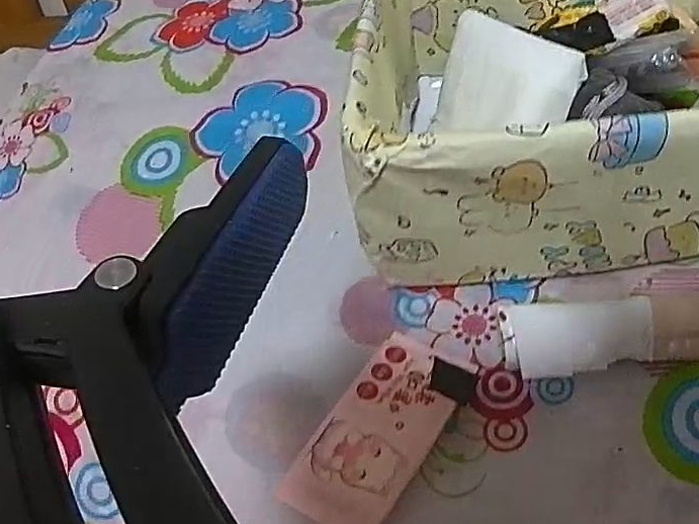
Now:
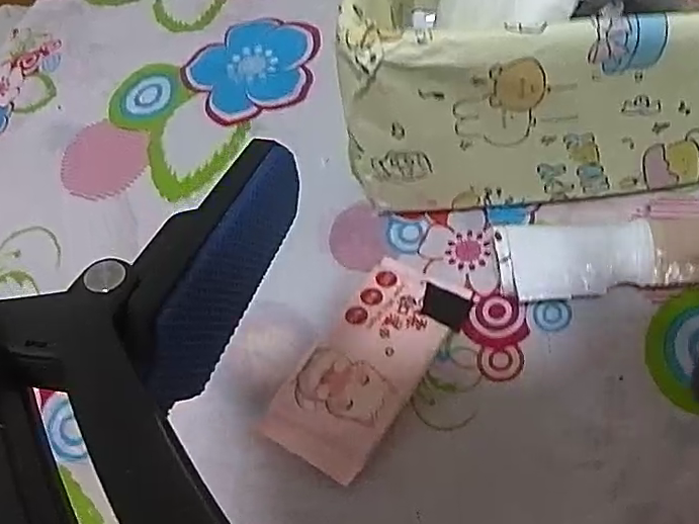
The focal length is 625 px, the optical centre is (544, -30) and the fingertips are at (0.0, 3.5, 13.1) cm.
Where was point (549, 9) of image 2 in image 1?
[552, 96]
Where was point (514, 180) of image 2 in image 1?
[518, 261]
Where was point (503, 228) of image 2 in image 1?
[507, 306]
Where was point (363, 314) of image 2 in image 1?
[374, 389]
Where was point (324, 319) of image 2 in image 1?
[336, 391]
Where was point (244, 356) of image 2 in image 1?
[261, 424]
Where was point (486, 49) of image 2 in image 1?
[488, 152]
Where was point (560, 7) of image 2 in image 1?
[563, 92]
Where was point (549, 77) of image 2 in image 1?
[551, 175]
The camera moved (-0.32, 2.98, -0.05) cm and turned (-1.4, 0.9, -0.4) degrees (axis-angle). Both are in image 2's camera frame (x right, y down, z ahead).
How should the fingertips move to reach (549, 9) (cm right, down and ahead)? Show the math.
Same point in image 1: (552, 96)
Lens distortion: small
Without the rotation = (552, 96) rotated by (1.4, -0.9, 0.4) degrees = (541, 80)
Parallax in y = 80 - 9 = 71 px
Pixels from centre = 80 - (-30) = 110 px
Depth = (focal length * move down - pixels from centre * move ahead) / parallax = (625 * 2.98 - 110 * (-0.05)) / 71 = (1862.5 - (-5.5)) / 71 = 1868 / 71 = 26.3 cm
Right of the camera = (x - centre x) * depth / focal length = (549 - 544) * 26.3 / 625 = 0.2 cm
Down from the camera = (y - centre y) * depth / focal length = (9 - (-30)) * 26.3 / 625 = 1.6 cm
Offset = (right, down, depth) - fingertips = (0.2, 1.6, 26.3) - (0.0, 3.5, 13.1) = (0.2, -1.9, 13.2) cm
Between the fingers? no
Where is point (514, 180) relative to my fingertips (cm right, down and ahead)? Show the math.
Same point in image 1: (518, 261)
Lens distortion: too large to triangulate
Depth by eye: about 24.3 cm
Right of the camera: about -1.2 cm
Down from the camera: about 8.5 cm
Offset = (right, down, depth) - fingertips = (-1.2, 8.5, 24.3) - (0.0, 3.5, 13.1) = (-1.2, 5.0, 11.2) cm
Between the fingers? no
